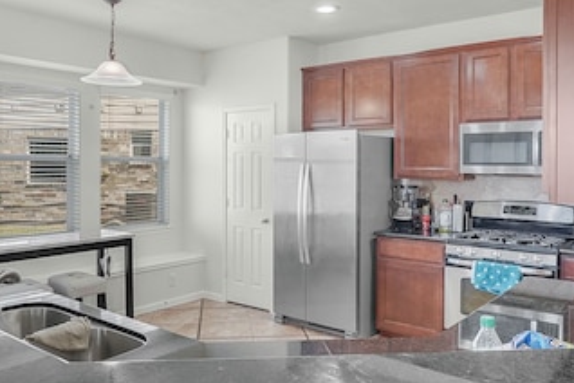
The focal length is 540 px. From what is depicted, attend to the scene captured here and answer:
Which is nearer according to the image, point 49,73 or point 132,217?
point 49,73

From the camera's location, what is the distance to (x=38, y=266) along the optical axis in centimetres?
451

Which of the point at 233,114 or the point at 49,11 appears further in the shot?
the point at 233,114

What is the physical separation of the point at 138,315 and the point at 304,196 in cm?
192

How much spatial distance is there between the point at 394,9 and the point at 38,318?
327 centimetres

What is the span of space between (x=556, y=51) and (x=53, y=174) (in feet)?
14.0

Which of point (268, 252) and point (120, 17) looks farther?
point (268, 252)

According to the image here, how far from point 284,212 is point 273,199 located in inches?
6.8

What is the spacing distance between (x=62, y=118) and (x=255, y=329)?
100 inches

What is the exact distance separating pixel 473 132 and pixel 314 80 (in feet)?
5.16

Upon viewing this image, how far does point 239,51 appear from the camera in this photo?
535 cm

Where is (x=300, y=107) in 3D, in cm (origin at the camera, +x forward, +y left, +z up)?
(518, -12, 81)

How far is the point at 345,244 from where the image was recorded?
4.49 m

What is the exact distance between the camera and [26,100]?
4.49 metres

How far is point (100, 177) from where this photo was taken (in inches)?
198

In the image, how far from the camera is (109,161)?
5204 mm

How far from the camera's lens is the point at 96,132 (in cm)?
498

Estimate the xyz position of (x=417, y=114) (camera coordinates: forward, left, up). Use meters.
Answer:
(4.54, -1.07, 0.64)

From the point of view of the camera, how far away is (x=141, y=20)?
4338 millimetres

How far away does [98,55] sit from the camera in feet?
15.1

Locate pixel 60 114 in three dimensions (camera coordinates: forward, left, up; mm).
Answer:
(4767, 2050, 696)
